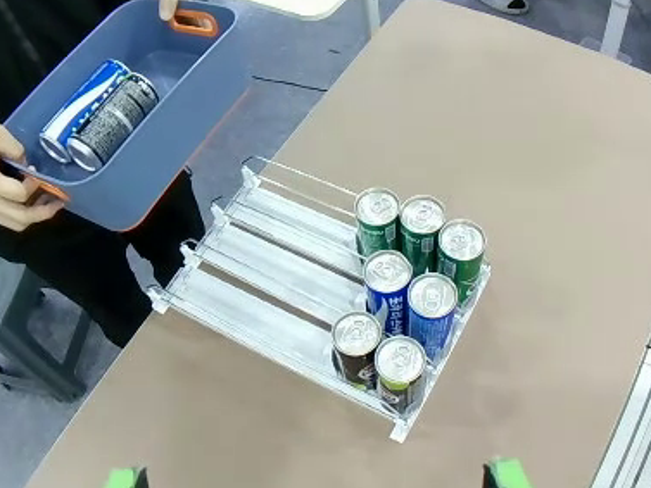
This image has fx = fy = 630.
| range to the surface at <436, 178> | 88 centimetres |
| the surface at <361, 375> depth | 67 centimetres |
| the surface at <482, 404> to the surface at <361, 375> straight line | 16 centimetres |
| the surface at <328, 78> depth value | 230 centimetres |
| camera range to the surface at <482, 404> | 70 centimetres |
